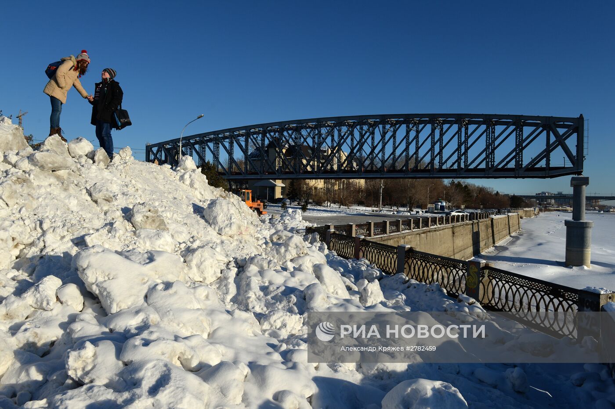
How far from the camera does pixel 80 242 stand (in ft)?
16.7

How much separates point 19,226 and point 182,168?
5.25 m

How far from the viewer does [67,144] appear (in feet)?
25.0

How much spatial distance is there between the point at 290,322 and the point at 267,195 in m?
55.7

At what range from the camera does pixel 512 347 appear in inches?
193

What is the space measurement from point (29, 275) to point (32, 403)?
2777 mm

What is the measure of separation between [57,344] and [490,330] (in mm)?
5818

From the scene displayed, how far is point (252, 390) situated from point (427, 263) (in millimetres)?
6246

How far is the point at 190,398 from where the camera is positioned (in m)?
2.41

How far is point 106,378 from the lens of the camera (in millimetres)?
2650

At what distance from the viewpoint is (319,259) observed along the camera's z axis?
23.0ft

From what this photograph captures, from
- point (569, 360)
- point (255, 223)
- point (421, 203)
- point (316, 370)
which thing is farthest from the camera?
point (421, 203)

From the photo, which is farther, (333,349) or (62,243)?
(62,243)

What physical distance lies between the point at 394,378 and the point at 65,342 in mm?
3416

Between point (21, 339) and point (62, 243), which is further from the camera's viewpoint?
point (62, 243)

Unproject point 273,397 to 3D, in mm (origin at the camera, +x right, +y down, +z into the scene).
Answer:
(-306, 1716, 2947)

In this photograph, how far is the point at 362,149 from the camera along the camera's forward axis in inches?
1549

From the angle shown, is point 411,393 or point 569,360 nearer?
point 411,393

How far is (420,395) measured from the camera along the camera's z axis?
8.98ft

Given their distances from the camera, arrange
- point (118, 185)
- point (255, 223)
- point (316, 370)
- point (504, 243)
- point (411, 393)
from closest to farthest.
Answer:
1. point (411, 393)
2. point (316, 370)
3. point (118, 185)
4. point (255, 223)
5. point (504, 243)

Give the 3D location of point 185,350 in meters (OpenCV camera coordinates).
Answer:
(-1.10, 1.32, 3.00)

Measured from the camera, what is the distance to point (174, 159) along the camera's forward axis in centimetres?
5200

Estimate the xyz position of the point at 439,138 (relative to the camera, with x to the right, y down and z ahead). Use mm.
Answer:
(14461, -7266, 36281)
